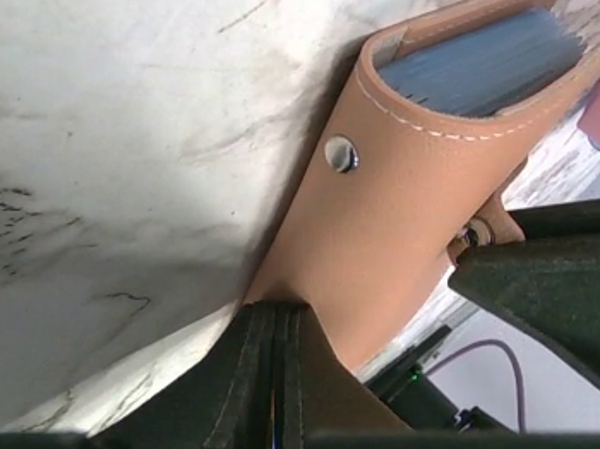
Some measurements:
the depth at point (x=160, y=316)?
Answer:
approx. 5.1 inches
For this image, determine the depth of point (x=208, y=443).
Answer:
approx. 2.9 inches
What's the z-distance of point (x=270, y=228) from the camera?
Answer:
approx. 5.4 inches
